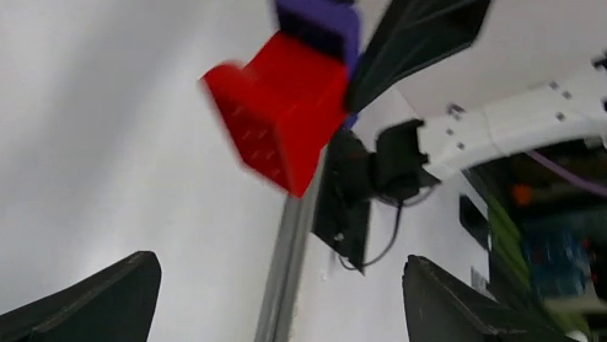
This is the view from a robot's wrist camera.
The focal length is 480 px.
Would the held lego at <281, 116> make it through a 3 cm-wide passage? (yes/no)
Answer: No.
